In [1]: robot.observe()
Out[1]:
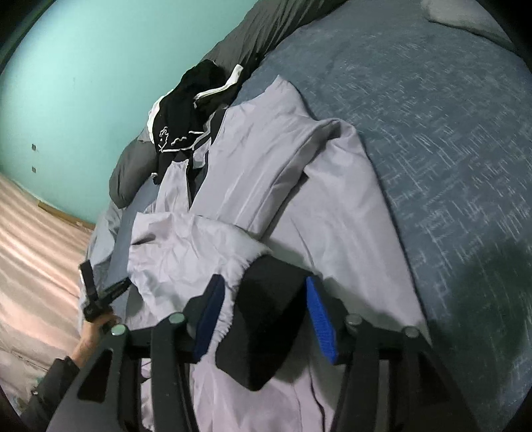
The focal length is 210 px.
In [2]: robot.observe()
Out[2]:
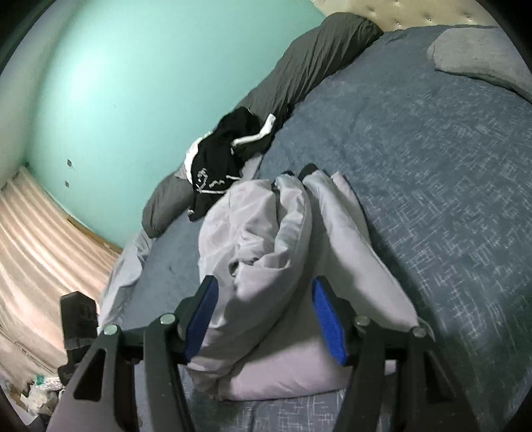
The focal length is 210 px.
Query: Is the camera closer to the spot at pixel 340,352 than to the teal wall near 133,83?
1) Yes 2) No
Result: 1
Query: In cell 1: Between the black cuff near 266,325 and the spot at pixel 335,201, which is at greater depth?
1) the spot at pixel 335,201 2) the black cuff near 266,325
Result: 1
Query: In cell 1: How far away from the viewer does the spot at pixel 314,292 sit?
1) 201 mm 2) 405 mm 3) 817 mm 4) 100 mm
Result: 4
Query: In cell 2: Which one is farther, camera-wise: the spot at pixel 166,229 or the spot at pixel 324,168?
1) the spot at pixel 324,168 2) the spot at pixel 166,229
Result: 2
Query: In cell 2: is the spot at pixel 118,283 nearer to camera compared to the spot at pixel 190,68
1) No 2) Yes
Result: 1
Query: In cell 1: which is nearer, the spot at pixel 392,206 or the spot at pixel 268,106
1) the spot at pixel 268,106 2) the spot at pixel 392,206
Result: 2
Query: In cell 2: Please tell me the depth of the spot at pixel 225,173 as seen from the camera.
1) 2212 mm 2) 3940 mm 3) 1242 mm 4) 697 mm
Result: 4
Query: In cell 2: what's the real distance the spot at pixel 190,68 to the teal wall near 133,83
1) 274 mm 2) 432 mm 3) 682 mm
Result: 2
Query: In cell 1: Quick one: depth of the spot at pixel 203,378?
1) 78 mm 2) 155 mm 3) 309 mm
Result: 2
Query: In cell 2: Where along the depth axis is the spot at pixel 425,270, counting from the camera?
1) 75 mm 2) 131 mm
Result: 2
